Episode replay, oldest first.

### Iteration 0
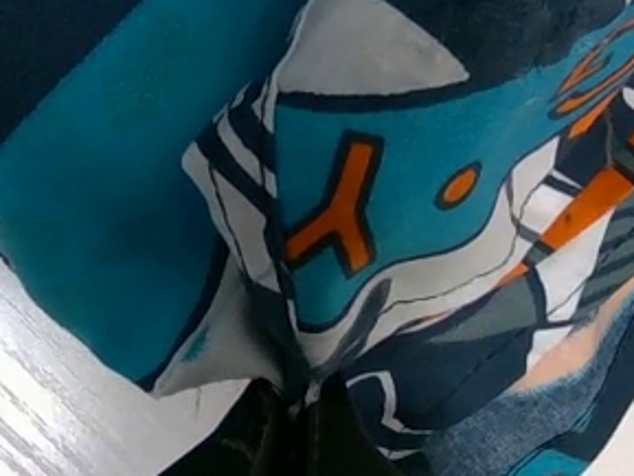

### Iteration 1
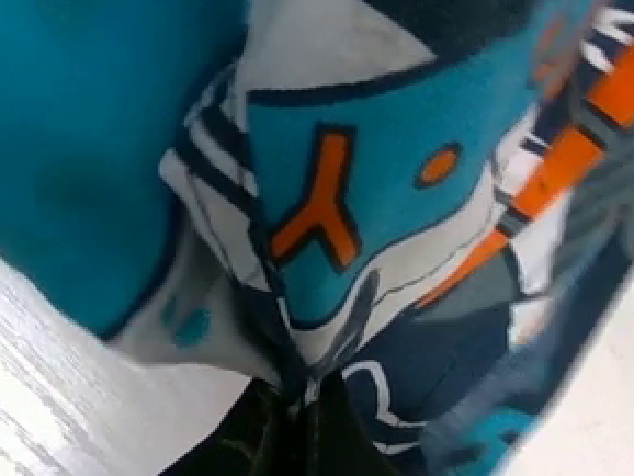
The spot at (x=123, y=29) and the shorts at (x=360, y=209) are 1.4 inches apart.
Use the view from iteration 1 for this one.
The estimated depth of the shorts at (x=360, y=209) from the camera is 4.2 inches.
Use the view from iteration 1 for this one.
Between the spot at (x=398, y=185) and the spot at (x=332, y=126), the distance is 0.5 inches.
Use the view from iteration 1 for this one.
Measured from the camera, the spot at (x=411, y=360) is 6.1 inches away.
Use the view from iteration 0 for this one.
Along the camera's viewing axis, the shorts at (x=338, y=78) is 4.0 inches out.
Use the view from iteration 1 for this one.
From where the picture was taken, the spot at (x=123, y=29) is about 4.2 inches away.
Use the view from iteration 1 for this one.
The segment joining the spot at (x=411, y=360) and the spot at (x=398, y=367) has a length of 0.1 inches.
